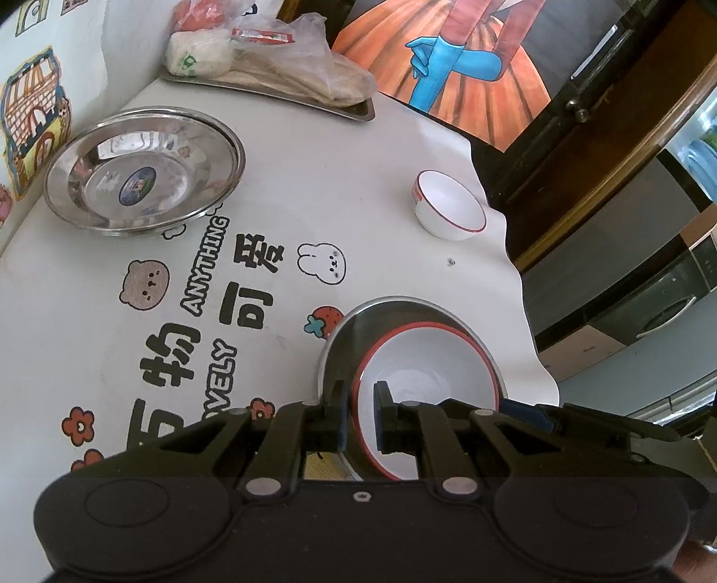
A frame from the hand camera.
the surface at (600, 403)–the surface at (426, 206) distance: 1.061m
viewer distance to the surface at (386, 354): 0.174m
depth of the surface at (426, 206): 0.311m
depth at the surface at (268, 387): 0.192m
